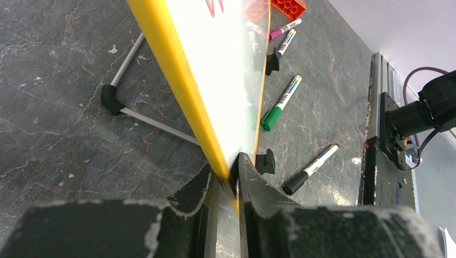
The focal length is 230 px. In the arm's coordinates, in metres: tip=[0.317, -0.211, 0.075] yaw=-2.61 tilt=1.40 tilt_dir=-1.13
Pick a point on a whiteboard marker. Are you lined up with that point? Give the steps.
Whiteboard marker: at (268, 121)
Spot straight below the gripper: (228, 158)
Error right in the picture: about 0.089 m
Error up in the picture: about 0.087 m
Picture right, in the arm's axes = (cos(yaw), sin(yaw)) = (cos(-2.61), sin(-2.61)) = (-0.862, -0.507)
Picture up, in the arm's axes = (-sin(yaw), cos(yaw)) = (0.507, -0.862)
Move = error right * picture right + error up * picture up = 0.089 * (-0.862, -0.507) + 0.087 * (0.507, -0.862) = (-0.033, -0.120) m
Goal = tip + move = (0.317, -0.211) + (-0.033, -0.120) = (0.284, -0.331) m
Length of the move = sqrt((-0.033)^2 + (-0.120)^2) = 0.124 m
Lined up (within 0.02 m)? 0.124 >= 0.02, so no
